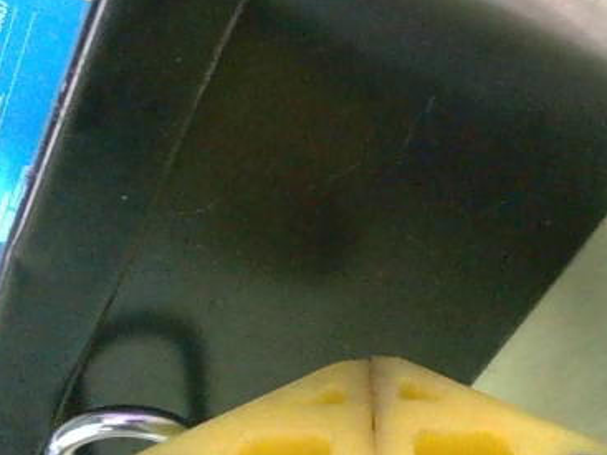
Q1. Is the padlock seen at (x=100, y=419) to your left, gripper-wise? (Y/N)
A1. Y

